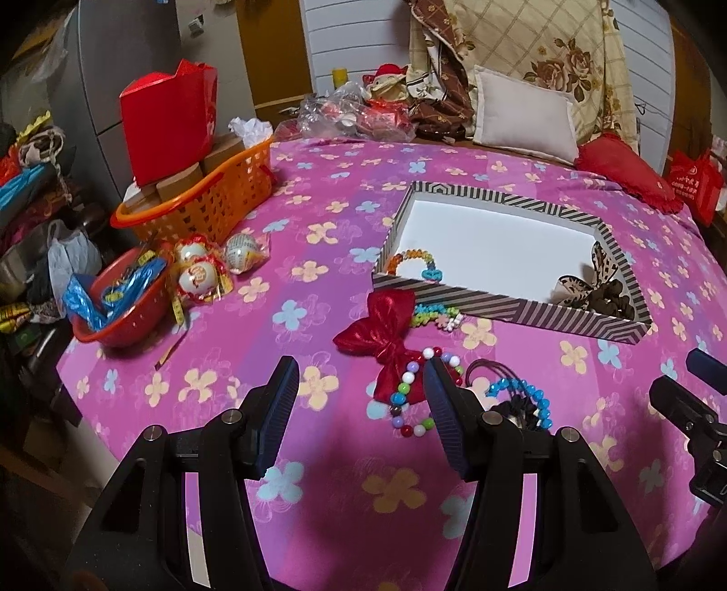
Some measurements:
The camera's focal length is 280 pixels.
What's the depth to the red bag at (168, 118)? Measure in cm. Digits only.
26.7
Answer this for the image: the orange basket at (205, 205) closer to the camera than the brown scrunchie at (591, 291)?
No.
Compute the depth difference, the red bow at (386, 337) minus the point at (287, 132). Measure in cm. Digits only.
-62.0
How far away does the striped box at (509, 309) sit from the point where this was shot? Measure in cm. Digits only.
24.1
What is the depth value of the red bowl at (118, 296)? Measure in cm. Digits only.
24.3
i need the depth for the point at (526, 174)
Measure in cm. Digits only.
50.1
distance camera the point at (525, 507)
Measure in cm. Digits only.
13.5
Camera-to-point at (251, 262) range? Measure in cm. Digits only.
33.8
